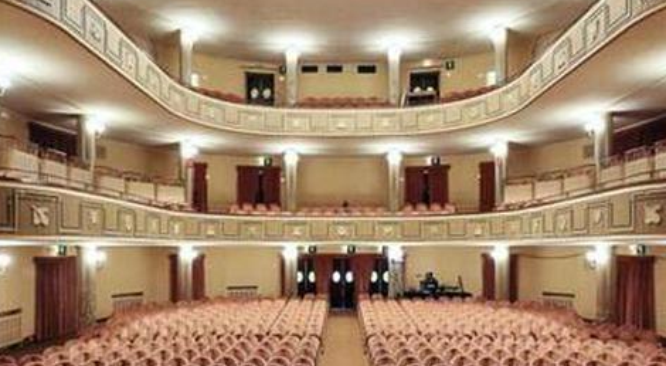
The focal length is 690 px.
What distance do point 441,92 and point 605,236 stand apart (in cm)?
1406

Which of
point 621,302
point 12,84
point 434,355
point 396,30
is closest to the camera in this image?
point 434,355

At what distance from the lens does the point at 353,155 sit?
86.4 feet

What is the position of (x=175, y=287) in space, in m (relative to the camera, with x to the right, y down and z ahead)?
(-5.42, 3.58, 24.09)

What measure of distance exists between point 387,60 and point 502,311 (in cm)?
1173

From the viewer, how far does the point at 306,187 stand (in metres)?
26.7

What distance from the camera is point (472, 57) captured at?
25.0 m

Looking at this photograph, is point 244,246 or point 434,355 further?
point 244,246

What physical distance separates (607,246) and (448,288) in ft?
24.0

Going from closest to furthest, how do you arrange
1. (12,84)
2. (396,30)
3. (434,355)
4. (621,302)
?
1. (434,355)
2. (12,84)
3. (621,302)
4. (396,30)

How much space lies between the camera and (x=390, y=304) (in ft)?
64.9

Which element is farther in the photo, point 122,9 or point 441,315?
point 122,9

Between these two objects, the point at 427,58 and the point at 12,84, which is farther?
the point at 427,58

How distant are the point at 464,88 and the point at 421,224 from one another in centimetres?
585

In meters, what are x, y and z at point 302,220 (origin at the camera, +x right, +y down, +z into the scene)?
(-0.99, 1.23, 22.84)

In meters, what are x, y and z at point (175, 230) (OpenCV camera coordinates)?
(-4.41, 1.33, 19.60)

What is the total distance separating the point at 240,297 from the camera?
24.6m

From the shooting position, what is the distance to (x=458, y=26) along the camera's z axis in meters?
21.8

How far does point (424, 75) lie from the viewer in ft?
85.1

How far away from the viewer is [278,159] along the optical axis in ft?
85.8

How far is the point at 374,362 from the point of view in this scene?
36.8 ft

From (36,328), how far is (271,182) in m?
10.6

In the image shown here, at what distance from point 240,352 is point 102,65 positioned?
6.37m
